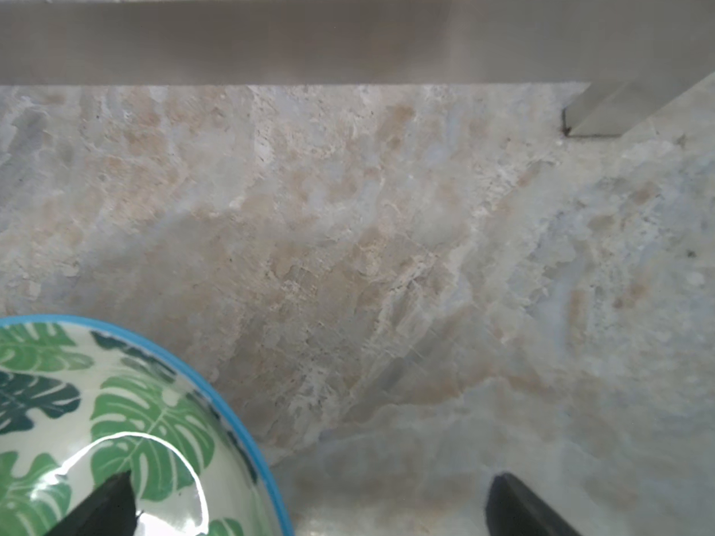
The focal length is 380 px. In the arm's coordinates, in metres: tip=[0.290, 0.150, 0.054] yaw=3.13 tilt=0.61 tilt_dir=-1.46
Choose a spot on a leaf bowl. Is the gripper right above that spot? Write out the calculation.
Leaf bowl: at (41, 404)
Where the gripper would land: (318, 444)
Gap right in the picture ≈ -0.087 m
Gap up in the picture ≈ 0.015 m
Picture right, in the arm's axes = (cos(yaw), sin(yaw)) = (cos(3.13), sin(3.13)) = (-1.000, 0.012)
Picture up, in the arm's axes = (-sin(yaw), cos(yaw)) = (-0.012, -1.000)
Move = gap right · picture right + gap up · picture up = -0.087 · (-1.000, 0.012) + 0.015 · (-0.012, -1.000) = (0.087, -0.016) m
Target = tip + move = (0.290, 0.150) + (0.087, -0.016) = (0.377, 0.134) m
Distance to move = √(0.087² + (-0.016)²) = 0.088 m
Lined up (within 0.02 m)? 0.088 ≥ 0.02, so no
